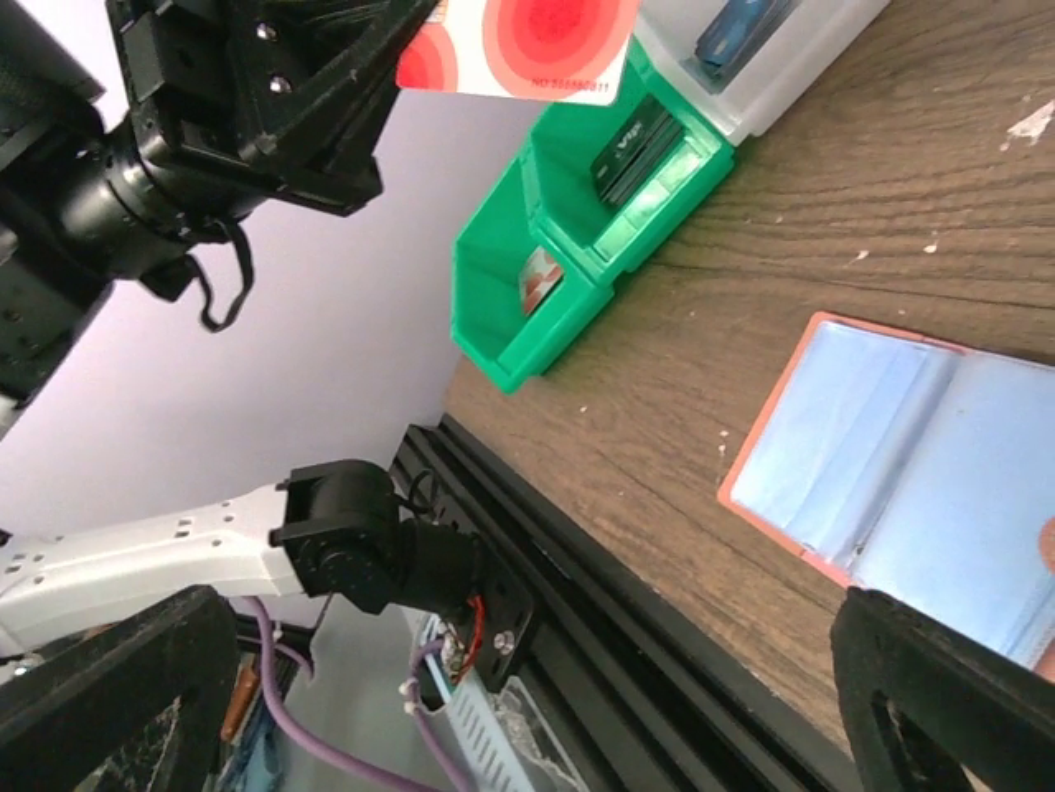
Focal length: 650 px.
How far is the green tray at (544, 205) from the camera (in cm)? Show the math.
Physical span ≈ 23.6 cm
Edges: (455, 337), (680, 96)
Span in pixels = √((680 − 455)² + (337 − 96)²) = 330 px
Distance = focal length × physical span ÷ span in pixels = 650 × 23.6 ÷ 330 = 46.5 cm
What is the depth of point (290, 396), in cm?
70.8
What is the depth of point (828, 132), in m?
0.357
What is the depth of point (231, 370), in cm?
67.8
